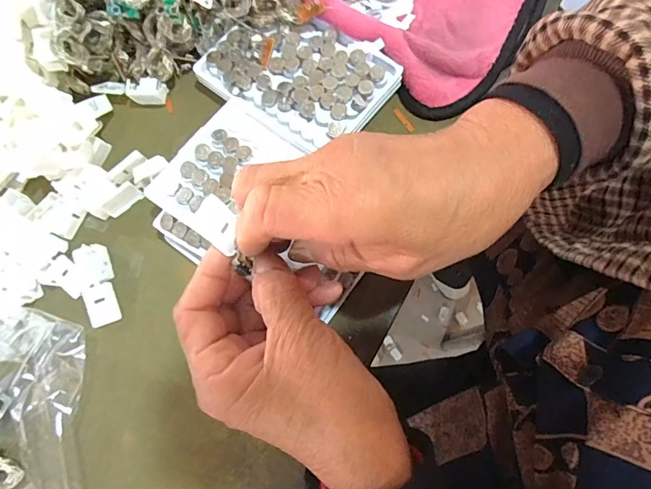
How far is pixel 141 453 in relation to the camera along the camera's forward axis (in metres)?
0.28

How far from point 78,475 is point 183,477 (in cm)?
6.8

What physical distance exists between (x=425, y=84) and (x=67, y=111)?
0.26 m

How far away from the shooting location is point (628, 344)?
0.750 feet

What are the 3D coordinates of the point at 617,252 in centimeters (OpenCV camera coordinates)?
(18.2, 0.5, 26.0)

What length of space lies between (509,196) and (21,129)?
0.34m

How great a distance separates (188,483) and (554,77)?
30.7cm

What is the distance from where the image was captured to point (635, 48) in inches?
7.46

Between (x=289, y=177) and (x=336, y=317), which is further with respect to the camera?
(x=336, y=317)

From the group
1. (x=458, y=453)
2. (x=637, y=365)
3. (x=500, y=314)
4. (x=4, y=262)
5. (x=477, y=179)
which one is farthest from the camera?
(x=500, y=314)

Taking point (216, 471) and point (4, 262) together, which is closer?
point (216, 471)

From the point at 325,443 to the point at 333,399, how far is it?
0.02m

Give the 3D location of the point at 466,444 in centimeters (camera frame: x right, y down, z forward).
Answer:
(12.2, 17.3, 36.6)

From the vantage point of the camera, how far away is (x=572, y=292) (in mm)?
357

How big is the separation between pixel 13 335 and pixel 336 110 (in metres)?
0.26

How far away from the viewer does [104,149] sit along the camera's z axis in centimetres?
34.3

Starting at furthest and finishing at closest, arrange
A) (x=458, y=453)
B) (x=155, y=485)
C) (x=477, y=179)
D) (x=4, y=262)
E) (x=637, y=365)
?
1. (x=458, y=453)
2. (x=4, y=262)
3. (x=155, y=485)
4. (x=637, y=365)
5. (x=477, y=179)

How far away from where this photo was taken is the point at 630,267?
24.0 centimetres

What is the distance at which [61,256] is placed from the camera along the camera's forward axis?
303 millimetres

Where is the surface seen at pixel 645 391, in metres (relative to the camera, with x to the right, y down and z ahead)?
(0.156, 0.072, 0.202)

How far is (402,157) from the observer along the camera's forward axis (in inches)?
7.33

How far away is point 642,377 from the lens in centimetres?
20.7

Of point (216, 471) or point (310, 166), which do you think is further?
point (216, 471)
